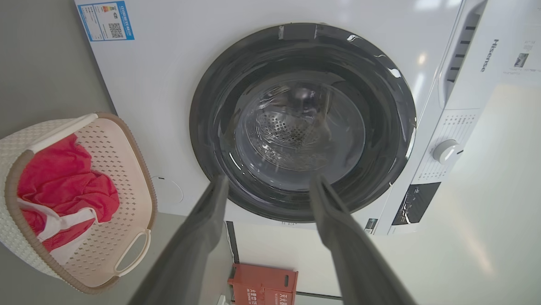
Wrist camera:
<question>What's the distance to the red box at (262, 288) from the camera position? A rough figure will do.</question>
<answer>About 75 inches</answer>
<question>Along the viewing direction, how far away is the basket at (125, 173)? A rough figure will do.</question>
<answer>About 20 inches</answer>
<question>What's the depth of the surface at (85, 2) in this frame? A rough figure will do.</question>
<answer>About 18 inches</answer>
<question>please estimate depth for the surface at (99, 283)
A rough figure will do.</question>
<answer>About 16 inches</answer>
